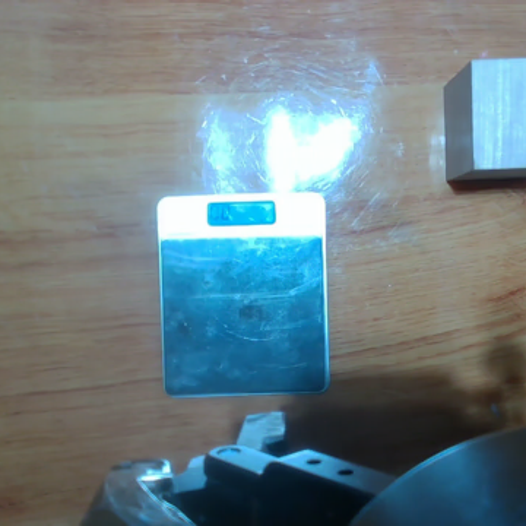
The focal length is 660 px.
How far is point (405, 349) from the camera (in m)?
0.425
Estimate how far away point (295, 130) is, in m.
0.422
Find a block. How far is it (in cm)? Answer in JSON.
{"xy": [512, 119], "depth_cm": 36.5}
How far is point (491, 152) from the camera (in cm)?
36.5
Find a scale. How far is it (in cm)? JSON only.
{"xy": [244, 294], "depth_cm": 41.3}
